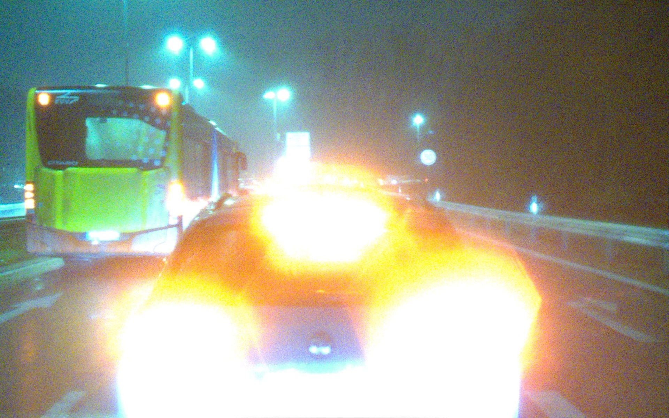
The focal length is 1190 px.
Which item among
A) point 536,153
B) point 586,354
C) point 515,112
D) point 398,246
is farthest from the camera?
point 515,112

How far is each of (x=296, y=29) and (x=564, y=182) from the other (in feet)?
141

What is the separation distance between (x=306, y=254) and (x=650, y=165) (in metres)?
33.5

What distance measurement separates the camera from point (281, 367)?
4.65 m

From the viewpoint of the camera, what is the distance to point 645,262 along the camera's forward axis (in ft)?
79.1

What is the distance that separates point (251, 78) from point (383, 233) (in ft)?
2.93

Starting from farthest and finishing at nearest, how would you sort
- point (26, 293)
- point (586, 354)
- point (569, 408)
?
1. point (26, 293)
2. point (586, 354)
3. point (569, 408)

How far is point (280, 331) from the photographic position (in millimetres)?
4668

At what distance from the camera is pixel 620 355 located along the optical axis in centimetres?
1084

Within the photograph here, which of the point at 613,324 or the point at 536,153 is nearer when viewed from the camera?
the point at 613,324

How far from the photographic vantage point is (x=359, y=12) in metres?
4.77

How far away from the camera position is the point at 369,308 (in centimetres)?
469

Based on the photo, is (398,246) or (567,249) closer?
(398,246)

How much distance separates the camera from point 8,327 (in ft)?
41.3

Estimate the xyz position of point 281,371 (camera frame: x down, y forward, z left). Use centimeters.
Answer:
(65, 468, 20)

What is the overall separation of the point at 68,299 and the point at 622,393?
11.7 meters

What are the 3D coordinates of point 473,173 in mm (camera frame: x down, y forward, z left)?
(-1948, 74403, -8774)

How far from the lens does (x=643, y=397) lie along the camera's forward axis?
8.73 m

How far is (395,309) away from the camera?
4.75 meters

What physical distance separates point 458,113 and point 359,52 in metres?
70.9

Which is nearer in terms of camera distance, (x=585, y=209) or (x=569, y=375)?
(x=569, y=375)

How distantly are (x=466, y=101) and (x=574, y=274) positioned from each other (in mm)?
55406

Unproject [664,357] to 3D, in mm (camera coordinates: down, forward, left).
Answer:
(1381, 10864, -3025)
